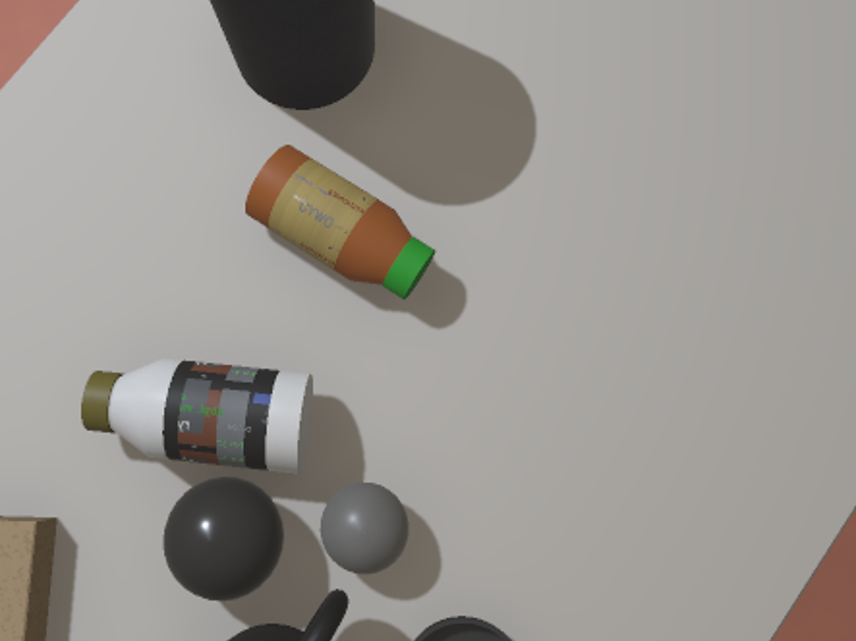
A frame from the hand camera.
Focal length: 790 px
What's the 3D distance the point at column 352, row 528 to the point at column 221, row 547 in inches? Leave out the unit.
2
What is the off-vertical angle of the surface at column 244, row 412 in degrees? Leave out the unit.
86
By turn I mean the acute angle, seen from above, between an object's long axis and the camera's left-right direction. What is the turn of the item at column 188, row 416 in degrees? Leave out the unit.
5
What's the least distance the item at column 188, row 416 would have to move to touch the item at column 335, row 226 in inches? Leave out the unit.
2
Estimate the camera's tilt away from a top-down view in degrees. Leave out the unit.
10
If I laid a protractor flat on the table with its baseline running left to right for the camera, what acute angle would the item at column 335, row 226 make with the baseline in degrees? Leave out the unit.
33
